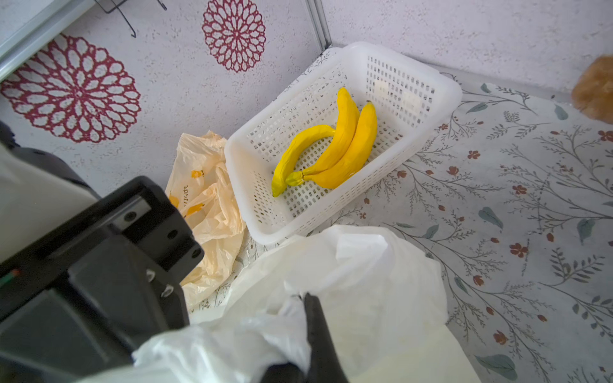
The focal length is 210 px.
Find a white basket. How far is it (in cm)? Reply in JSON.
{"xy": [427, 76], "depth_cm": 31.9}
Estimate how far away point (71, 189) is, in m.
0.11
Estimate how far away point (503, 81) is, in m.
0.38
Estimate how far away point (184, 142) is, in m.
0.49
